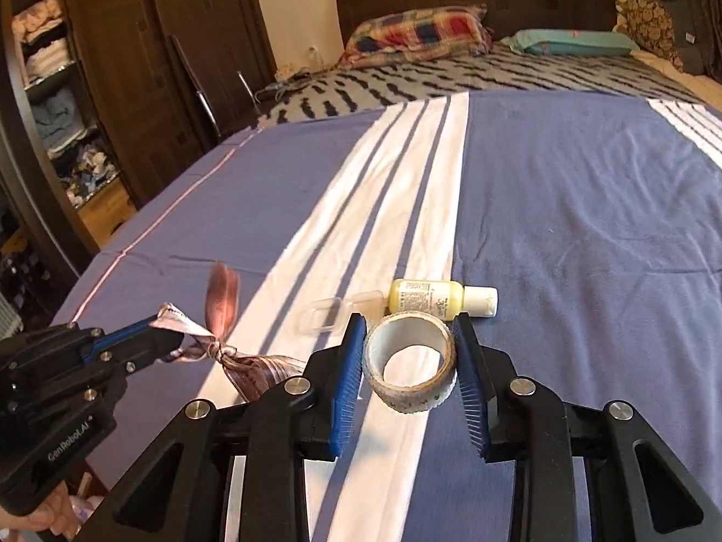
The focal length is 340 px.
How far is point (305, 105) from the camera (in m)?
1.019
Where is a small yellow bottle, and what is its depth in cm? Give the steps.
Location: (441, 298)
Edge pixels: (389, 298), (497, 303)
Apparent span = sqrt((497 - 389)^2 + (303 - 298)^2) = 108 px
Real span ≈ 8.4 cm
Distance from the camera = focal length * real span / apparent span = 340 * 8.4 / 108 = 26.4 cm
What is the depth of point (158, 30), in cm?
101.5
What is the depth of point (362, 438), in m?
0.193
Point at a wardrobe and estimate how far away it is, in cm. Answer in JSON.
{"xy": [181, 72], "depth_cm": 120.2}
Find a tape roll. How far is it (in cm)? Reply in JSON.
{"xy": [402, 330], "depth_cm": 12.0}
